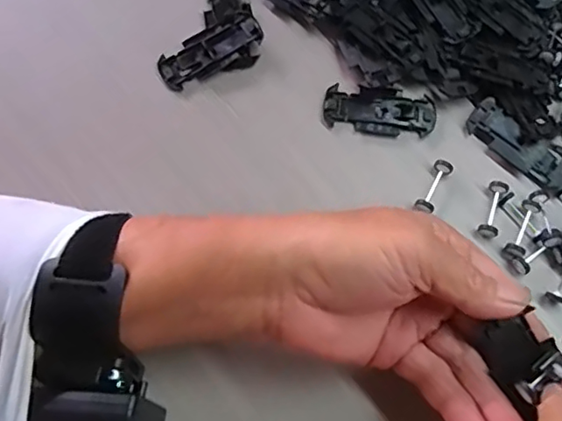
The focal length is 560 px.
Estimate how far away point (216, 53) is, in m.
0.338
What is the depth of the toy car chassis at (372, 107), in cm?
33.1
